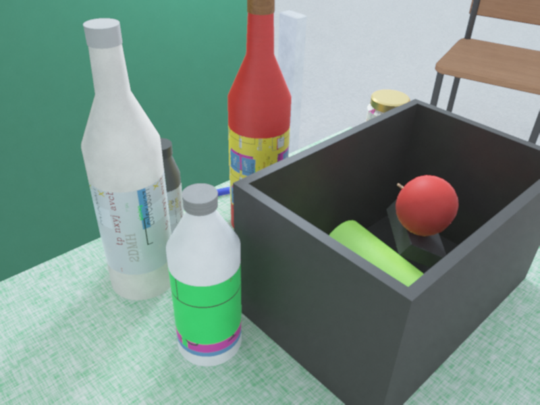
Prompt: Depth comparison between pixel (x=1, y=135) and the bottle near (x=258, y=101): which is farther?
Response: pixel (x=1, y=135)

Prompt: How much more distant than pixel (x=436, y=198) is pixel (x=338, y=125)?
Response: 195.3cm

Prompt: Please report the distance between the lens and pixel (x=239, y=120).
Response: 58.2cm

